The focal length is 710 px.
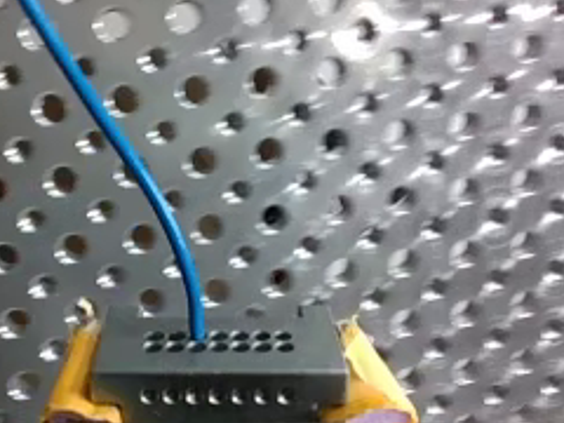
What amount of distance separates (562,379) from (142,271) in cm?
14.7

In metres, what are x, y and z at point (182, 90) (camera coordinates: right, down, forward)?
(-0.029, -0.035, 0.202)

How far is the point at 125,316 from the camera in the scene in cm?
13.1

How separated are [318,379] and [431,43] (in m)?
0.128

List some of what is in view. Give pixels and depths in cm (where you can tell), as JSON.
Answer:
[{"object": "blue cable", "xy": [99, 113]}, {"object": "grey connector", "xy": [219, 358], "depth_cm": 12.1}]

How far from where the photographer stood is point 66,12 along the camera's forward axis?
0.189 meters

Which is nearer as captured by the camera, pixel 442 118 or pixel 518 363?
pixel 442 118

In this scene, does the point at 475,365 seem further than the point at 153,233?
Yes

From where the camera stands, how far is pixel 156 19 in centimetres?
19.5

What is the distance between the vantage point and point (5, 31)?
0.187 meters

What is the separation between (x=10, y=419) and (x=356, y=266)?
0.117 meters

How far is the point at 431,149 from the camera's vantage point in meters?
0.222

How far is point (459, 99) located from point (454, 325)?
0.072 metres

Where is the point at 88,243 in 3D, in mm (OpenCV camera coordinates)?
(-57, 9, 204)

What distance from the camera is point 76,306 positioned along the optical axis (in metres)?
0.207

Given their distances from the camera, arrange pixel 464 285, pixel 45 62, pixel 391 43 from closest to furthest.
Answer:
1. pixel 45 62
2. pixel 391 43
3. pixel 464 285

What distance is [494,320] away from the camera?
0.782 ft

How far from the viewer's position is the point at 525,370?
245 millimetres
